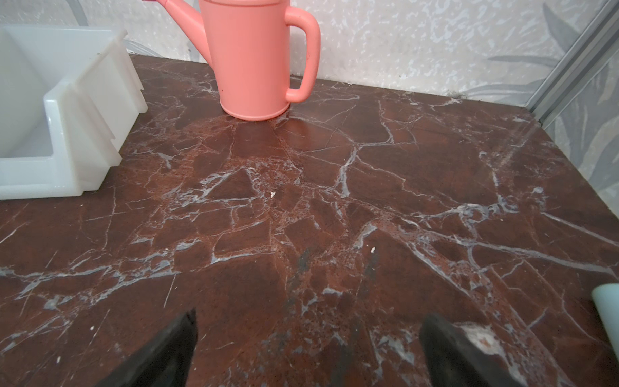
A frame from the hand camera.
> does pixel 62,302 sit further than 30 centimetres away from the lens
Write 1 for yes and 0 for no.
0
> does pixel 82,42 sit further than 60 centimetres away from the lens
Write 1 for yes and 0 for no.
0
> does pixel 446,188 sit further than 10 centimetres away from the lens
Write 1 for yes and 0 for no.
1
> does pixel 471,35 sit further than 21 centimetres away from the lens
Write 1 for yes and 0 for no.
1
> does pixel 444,288 sit further than 37 centimetres away from the lens
Write 1 for yes and 0 for no.
0
